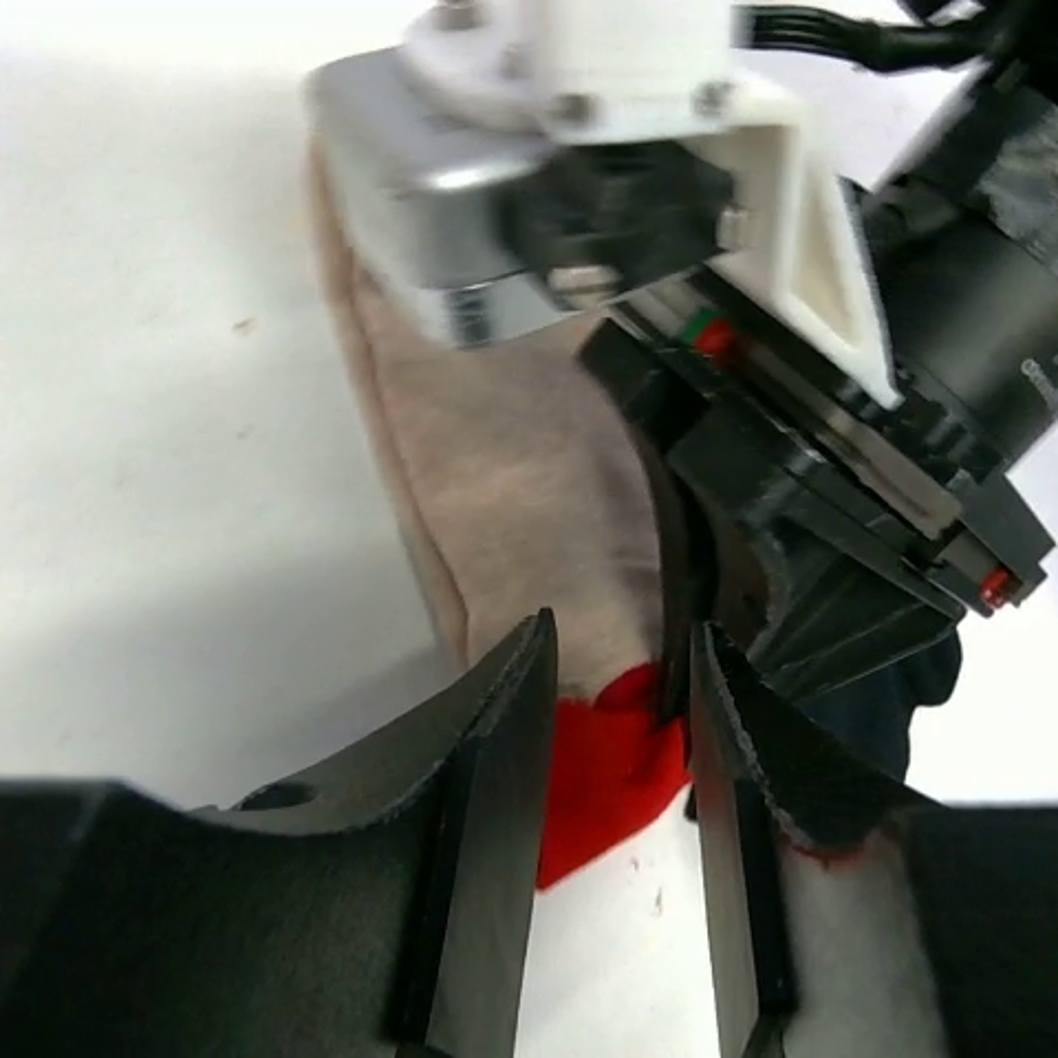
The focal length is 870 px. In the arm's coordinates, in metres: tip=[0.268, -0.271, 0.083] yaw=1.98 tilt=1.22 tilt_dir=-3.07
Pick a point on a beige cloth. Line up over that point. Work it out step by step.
Beige cloth: pixel (510, 463)
Spot straight below the gripper: (428, 654)
Gap right in the picture ≈ 0.014 m
Gap up in the picture ≈ 0.046 m
Picture right, in the arm's axes = (cos(yaw), sin(yaw)) = (cos(1.98), sin(1.98)) = (-0.398, 0.917)
Picture up, in the arm's axes = (-sin(yaw), cos(yaw)) = (-0.917, -0.398)
Move = gap right · picture right + gap up · picture up = 0.014 · (-0.398, 0.917) + 0.046 · (-0.917, -0.398) = (-0.048, -0.005) m
Goal = tip + move = (0.268, -0.271) + (-0.048, -0.005) = (0.220, -0.276) m
Distance to move = √((-0.048)² + (-0.005)²) = 0.048 m
Lined up already (within 0.02 m)? 0.048 ≥ 0.02, so no
